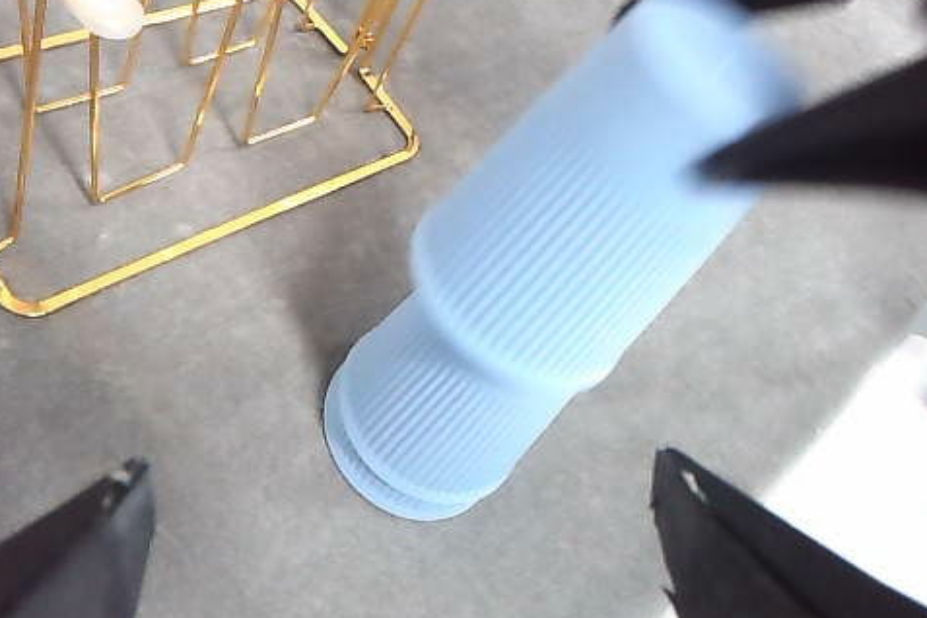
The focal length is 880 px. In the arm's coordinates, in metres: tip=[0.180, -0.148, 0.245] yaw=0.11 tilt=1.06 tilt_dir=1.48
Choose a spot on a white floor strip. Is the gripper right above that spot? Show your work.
White floor strip: at (867, 473)
Where the gripper would land: below the image
Gap right in the image ≈ 0.345 m
Gap up in the image ≈ 0.157 m
Image right, in the arm's axes = (cos(yaw), sin(yaw)) = (cos(0.11), sin(0.11)) = (0.994, 0.110)
Image up, in the arm's axes = (-sin(yaw), cos(yaw)) = (-0.110, 0.994)
Move = gap right · image right + gap up · image up = 0.345 · (0.994, 0.110) + 0.157 · (-0.110, 0.994) = (0.326, 0.194) m
New position = tip + move = (0.180, -0.148) + (0.326, 0.194) = (0.506, 0.046) m
Distance to move = √(0.326² + 0.194²) = 0.379 m
Lined up (within 0.02 m)? 0.379 ≥ 0.02, so no
